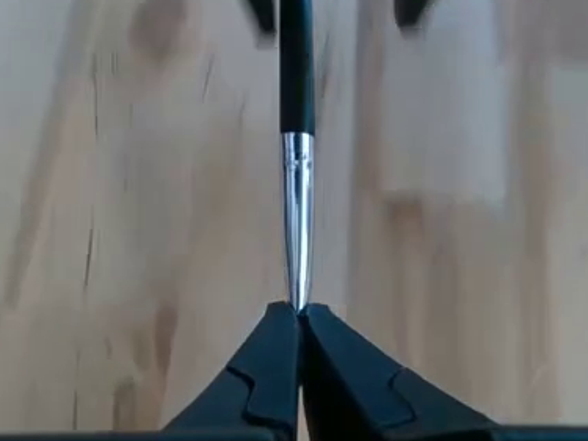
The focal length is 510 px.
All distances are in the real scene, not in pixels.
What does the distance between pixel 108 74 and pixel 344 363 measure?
127 millimetres

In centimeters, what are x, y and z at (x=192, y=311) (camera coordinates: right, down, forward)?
(-2.7, 2.4, 13.3)

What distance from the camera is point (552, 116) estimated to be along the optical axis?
0.159m

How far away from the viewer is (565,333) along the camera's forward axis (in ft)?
0.441

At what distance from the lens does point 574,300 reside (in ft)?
0.452

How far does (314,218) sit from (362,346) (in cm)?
6.3

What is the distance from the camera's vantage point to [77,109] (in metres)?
0.155

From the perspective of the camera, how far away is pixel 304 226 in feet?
0.359

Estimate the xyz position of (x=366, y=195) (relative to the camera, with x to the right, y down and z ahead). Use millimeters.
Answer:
(20, -7, 147)

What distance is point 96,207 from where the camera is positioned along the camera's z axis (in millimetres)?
143

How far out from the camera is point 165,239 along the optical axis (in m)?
0.140

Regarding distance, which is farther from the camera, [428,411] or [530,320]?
[530,320]

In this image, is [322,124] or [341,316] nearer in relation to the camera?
[341,316]

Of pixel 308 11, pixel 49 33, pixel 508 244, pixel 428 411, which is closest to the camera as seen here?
pixel 428 411

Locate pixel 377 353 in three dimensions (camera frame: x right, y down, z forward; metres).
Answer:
(0.013, 0.021, 0.082)

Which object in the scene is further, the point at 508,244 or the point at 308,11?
the point at 508,244

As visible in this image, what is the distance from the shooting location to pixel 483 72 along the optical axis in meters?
0.164

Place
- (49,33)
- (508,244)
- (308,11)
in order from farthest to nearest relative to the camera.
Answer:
1. (49,33)
2. (508,244)
3. (308,11)

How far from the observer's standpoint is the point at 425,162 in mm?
152

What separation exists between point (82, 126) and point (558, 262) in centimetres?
14.2

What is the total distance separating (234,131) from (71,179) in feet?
0.166

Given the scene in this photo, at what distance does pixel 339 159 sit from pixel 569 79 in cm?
7.7

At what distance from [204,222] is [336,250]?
0.038 metres
